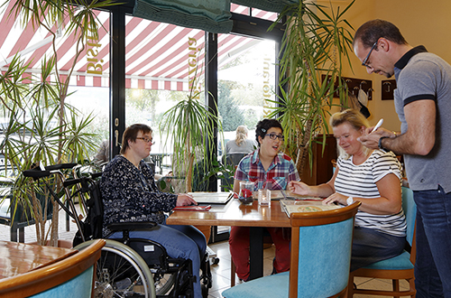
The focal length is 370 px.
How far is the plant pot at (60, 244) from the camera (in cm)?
286.1
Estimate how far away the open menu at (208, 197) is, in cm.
235.5
